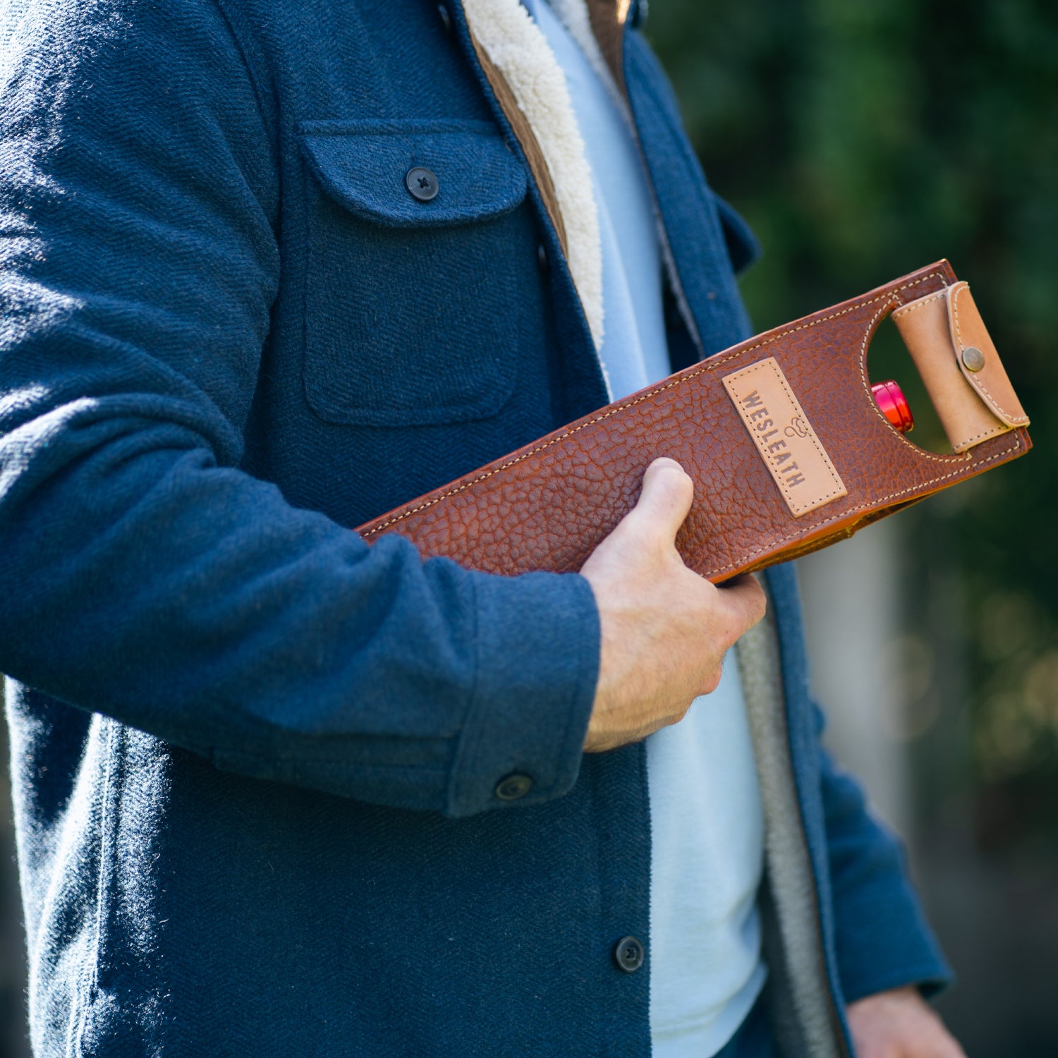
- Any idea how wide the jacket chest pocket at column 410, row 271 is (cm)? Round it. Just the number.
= 11
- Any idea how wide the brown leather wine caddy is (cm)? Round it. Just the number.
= 10
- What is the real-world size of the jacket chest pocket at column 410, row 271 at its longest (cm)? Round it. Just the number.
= 15
